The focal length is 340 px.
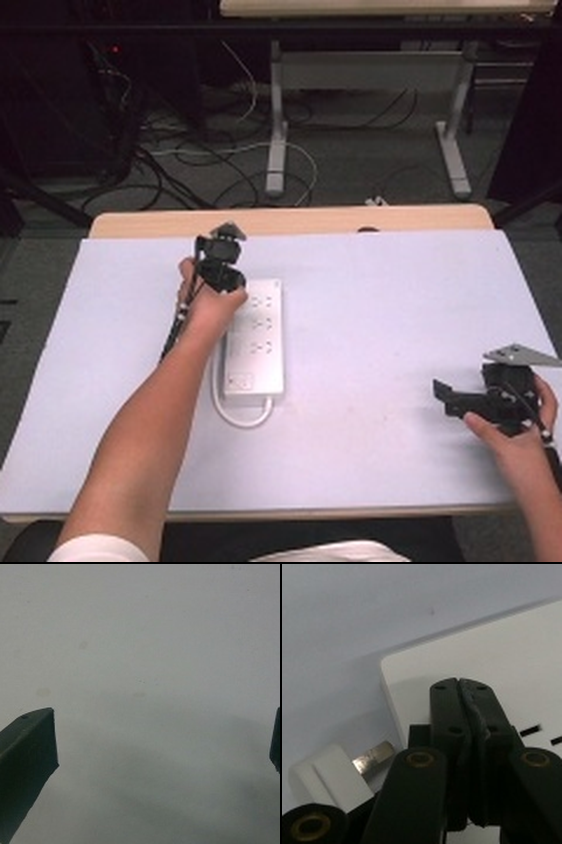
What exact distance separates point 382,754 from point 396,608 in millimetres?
66

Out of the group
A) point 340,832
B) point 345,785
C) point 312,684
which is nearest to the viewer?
point 340,832

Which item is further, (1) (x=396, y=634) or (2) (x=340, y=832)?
(1) (x=396, y=634)

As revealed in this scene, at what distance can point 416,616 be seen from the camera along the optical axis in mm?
149

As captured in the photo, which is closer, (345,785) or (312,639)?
(345,785)

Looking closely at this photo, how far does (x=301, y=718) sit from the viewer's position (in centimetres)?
13.9

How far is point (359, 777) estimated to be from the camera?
105 millimetres

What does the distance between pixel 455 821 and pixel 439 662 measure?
5.8 centimetres

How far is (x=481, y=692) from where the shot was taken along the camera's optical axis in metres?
0.093

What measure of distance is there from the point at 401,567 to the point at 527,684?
8.1 centimetres

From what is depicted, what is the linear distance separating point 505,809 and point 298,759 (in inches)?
3.55

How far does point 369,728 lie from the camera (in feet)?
0.454

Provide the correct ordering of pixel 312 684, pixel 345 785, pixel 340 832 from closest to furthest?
1. pixel 340 832
2. pixel 345 785
3. pixel 312 684

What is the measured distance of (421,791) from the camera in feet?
0.205

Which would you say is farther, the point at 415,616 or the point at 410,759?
the point at 415,616

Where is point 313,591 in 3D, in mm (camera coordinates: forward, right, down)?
(151, -48, -50)

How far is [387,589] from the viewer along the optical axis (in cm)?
15.2

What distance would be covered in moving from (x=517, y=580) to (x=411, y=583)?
4.9 centimetres

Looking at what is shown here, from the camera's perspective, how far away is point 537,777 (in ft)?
0.218

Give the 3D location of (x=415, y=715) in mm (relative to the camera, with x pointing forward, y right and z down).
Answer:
(115, -2, 4)

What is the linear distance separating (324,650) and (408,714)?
54mm

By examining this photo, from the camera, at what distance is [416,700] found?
116mm

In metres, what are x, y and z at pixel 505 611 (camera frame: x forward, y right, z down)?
(0.151, 0.038, -0.042)
